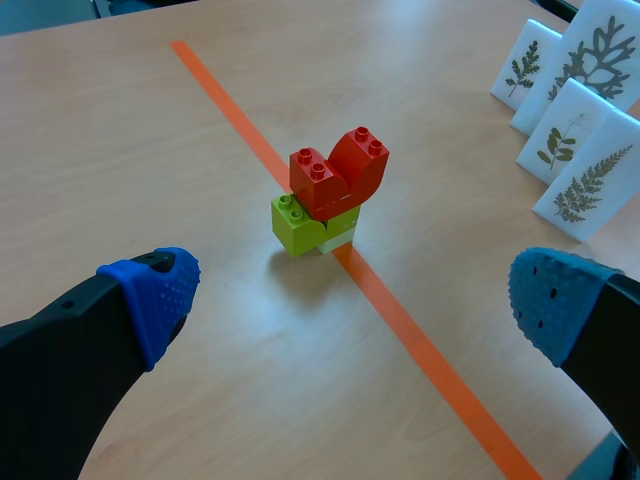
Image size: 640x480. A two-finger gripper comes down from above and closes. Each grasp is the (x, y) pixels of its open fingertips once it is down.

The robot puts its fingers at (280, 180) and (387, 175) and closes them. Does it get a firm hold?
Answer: Yes

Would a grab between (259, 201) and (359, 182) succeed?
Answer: No

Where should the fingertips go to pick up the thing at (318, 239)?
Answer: [[277, 178], [392, 193]]

